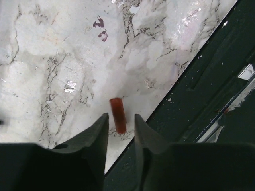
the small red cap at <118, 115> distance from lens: 16.6 cm.
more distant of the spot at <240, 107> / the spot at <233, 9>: The spot at <240, 107>.
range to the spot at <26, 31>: 14.2 cm.
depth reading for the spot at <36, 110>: 16.7 cm.
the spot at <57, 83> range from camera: 15.8 cm.
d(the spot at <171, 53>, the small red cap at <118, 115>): 8.3 cm.
